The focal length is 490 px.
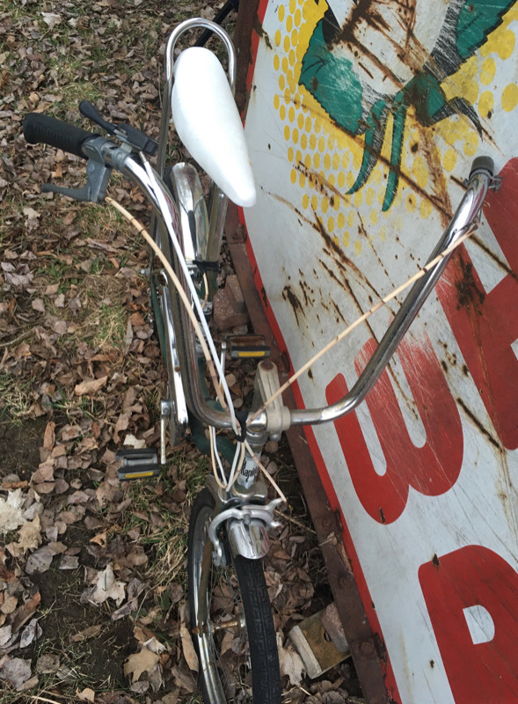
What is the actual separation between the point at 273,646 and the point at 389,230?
4.64 ft

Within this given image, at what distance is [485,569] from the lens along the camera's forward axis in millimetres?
1423

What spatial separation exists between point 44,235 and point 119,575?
216cm

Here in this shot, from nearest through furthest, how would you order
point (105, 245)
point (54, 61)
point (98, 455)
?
point (98, 455) → point (105, 245) → point (54, 61)

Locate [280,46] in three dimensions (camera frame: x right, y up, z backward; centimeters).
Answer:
(10, 145, -232)

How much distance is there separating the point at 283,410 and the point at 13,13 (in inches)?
182

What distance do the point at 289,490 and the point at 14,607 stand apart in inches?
55.2

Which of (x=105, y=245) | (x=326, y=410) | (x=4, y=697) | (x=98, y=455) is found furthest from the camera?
(x=105, y=245)

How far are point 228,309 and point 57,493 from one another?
1398 mm

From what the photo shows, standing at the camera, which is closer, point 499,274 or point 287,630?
point 499,274

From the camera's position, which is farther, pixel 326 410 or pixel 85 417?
pixel 85 417

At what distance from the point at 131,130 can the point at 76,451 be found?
1796mm

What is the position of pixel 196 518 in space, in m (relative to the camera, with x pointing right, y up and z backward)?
(-0.26, -0.70, -2.05)

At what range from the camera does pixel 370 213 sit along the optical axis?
1.79 m

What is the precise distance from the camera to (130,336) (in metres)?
2.99

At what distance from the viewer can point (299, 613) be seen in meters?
2.36

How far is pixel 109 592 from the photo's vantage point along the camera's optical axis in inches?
90.7

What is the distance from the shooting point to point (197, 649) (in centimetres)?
214

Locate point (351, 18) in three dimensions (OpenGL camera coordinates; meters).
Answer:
(0.33, 1.19, -1.74)

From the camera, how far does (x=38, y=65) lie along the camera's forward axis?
3.89 meters

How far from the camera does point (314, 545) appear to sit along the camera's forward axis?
2525mm

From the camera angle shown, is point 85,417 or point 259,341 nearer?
point 259,341

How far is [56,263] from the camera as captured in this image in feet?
10.3
